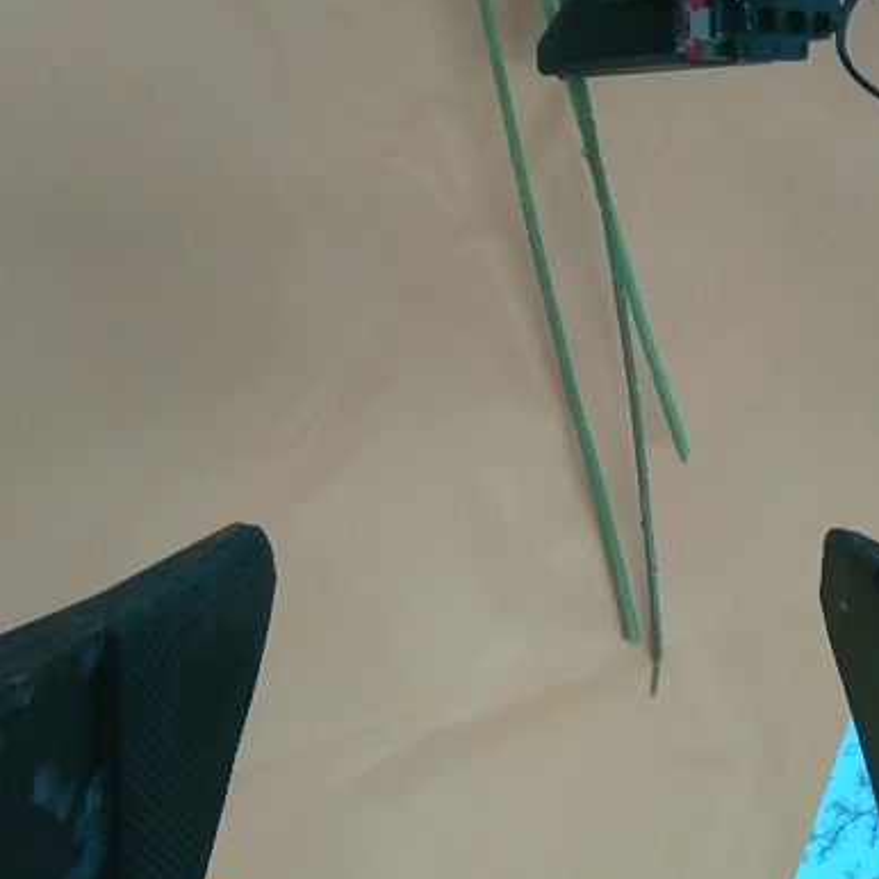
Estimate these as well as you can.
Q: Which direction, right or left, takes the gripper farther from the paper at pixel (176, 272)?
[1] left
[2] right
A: 2
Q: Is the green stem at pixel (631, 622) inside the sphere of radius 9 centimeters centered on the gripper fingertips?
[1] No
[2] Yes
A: 1
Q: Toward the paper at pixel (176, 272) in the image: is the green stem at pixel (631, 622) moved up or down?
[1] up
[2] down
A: 1
